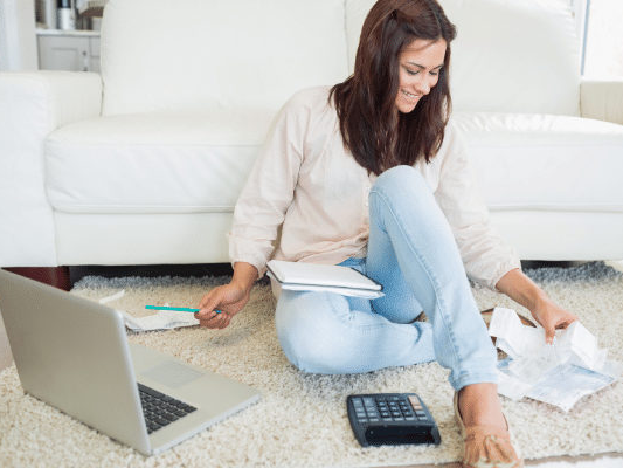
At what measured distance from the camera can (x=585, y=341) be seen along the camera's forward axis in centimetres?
102

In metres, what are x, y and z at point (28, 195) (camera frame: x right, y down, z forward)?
(-0.67, -0.09, 1.45)

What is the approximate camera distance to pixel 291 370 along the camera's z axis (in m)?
1.15

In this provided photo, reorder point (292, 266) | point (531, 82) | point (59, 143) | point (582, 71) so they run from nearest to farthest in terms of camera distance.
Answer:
point (292, 266), point (59, 143), point (531, 82), point (582, 71)

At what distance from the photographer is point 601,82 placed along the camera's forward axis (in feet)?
6.38

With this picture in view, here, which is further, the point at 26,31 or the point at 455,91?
the point at 26,31

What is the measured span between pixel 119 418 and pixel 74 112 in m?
1.04

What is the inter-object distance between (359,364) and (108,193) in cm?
75

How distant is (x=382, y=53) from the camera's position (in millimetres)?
1038

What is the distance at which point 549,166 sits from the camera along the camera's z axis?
1527mm

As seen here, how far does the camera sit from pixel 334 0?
2.04 m

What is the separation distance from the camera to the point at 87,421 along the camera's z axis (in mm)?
925

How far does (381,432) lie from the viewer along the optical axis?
90 cm

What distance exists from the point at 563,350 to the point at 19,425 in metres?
0.87

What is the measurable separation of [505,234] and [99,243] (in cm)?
103

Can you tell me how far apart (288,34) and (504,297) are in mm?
1056

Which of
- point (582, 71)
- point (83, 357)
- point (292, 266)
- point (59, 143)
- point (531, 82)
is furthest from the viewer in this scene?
point (582, 71)

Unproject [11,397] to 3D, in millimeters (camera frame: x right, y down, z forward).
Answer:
(-502, 273, 1027)

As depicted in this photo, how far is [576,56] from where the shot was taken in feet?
6.79

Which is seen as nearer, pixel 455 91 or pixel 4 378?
pixel 4 378

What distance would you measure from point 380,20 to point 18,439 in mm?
863

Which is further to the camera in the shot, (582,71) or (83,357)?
(582,71)

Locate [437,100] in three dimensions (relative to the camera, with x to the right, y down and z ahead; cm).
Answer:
(23, -25, 112)
